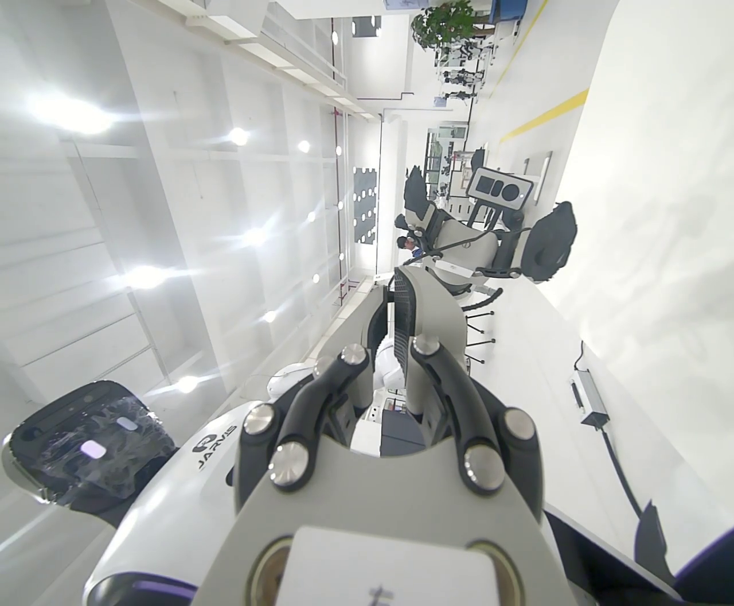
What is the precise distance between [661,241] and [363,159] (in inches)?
313.36

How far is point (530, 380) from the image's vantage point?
217.3 centimetres

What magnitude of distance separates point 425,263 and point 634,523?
1565mm

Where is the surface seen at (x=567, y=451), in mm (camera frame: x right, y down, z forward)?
(1079, 1016, 1548)

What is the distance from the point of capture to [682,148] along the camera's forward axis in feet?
1.010

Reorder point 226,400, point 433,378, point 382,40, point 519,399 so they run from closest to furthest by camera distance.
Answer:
point 433,378, point 519,399, point 226,400, point 382,40

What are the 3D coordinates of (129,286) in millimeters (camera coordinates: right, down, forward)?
(-3611, 36, 3552)

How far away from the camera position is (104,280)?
10.880 feet

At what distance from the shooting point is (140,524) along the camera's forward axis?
34.2 centimetres

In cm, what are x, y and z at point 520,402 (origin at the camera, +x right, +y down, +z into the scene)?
(118.3, 107.2, 229.4)

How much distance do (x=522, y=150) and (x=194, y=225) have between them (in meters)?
4.878

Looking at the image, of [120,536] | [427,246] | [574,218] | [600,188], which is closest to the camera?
[574,218]

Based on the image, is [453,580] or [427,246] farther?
[427,246]

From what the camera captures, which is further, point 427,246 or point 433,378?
point 427,246

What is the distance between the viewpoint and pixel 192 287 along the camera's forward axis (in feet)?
13.653

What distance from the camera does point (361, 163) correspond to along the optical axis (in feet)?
24.348

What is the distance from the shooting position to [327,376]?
8.0 cm

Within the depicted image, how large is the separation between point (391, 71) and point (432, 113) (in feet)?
4.450

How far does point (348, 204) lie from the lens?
776.2 centimetres

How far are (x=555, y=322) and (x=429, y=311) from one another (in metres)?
2.203

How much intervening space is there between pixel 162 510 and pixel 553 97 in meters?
3.513

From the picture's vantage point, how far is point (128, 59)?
3.169 m

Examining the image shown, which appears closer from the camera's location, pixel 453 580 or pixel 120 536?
pixel 453 580
